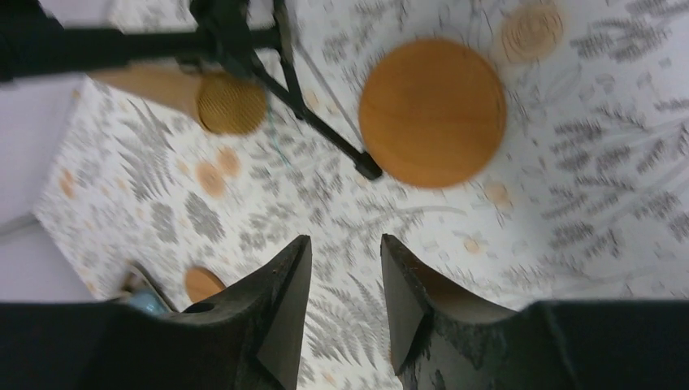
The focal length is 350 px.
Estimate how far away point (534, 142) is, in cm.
19.0
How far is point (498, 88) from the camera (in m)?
0.183
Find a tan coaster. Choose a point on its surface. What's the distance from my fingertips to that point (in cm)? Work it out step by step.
Where the fingertips would meet: pixel (346, 242), depth ≈ 14.9 cm
Tan coaster: pixel (431, 105), depth ≈ 20.5 cm
Forward = object depth - fingertip depth = 20.5 - 14.9 = 5.6 cm
Right of the fingertips ≈ 5.0 cm
Down from the fingertips ≈ -7.3 cm
Straight-line distance = sqrt(forward^2 + right^2 + down^2) = sqrt(5.6^2 + 5.0^2 + (-7.3)^2) = 10.5 cm
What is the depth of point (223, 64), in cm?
19.1
